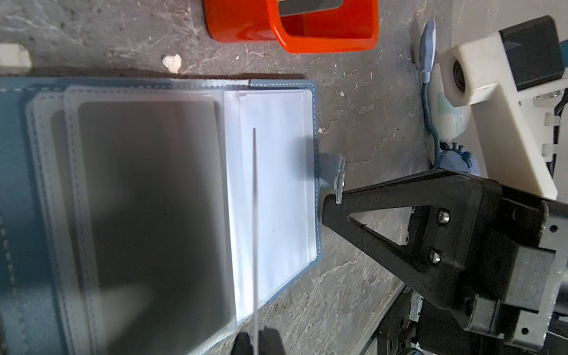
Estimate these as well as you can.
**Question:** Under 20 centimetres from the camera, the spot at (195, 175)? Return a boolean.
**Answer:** True

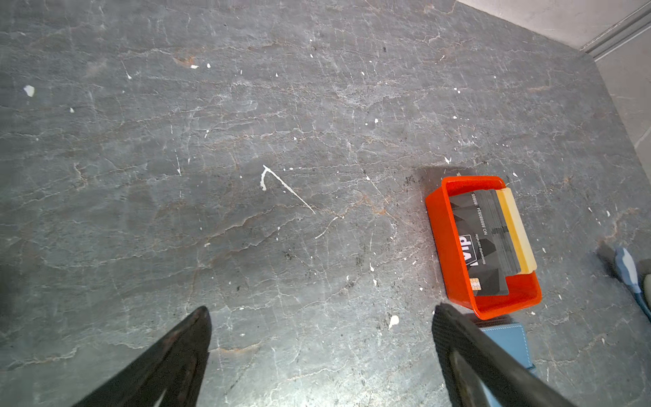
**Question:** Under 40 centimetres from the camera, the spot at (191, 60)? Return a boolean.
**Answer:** True

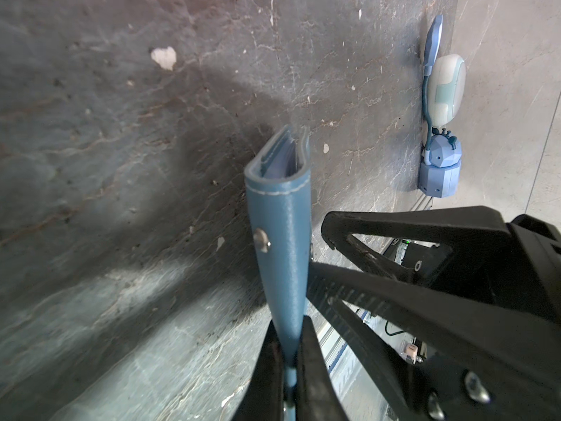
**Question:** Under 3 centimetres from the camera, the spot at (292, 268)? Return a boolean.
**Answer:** False

